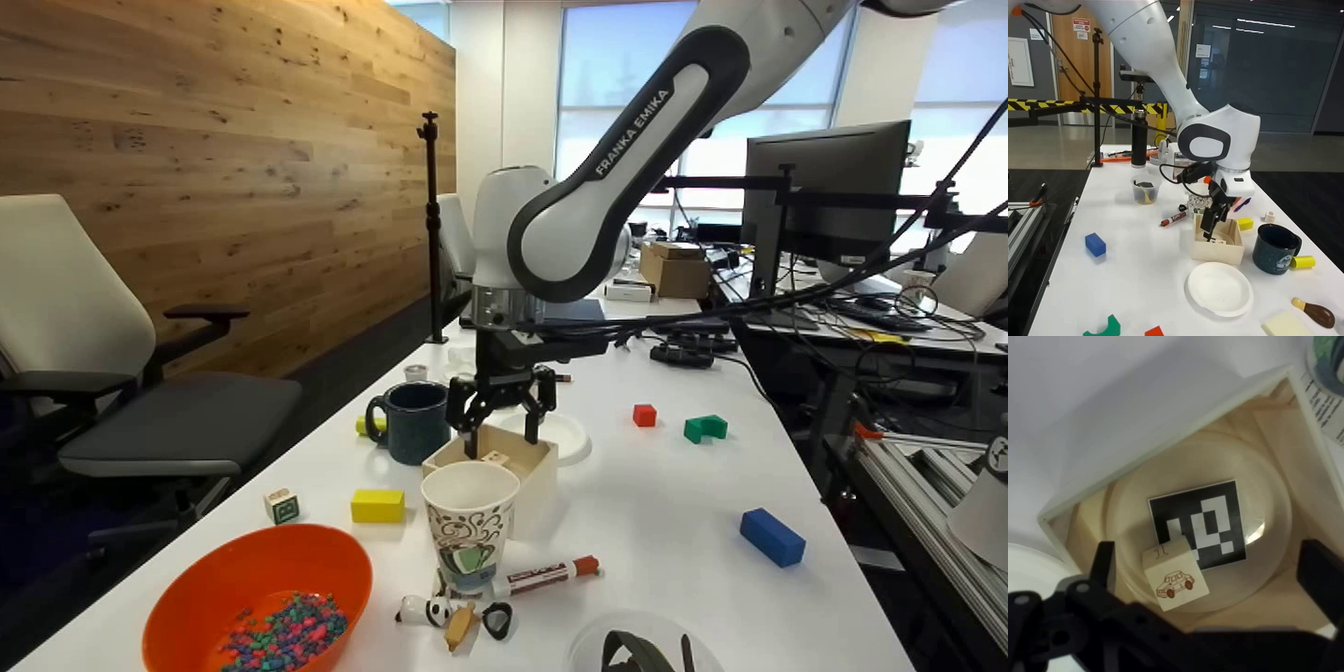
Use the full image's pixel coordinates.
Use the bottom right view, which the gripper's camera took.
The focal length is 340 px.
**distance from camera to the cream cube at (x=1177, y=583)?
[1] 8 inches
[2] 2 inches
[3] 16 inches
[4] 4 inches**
1

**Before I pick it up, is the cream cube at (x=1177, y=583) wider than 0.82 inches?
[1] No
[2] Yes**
2

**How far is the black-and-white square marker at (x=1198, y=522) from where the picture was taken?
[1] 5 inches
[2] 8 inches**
2

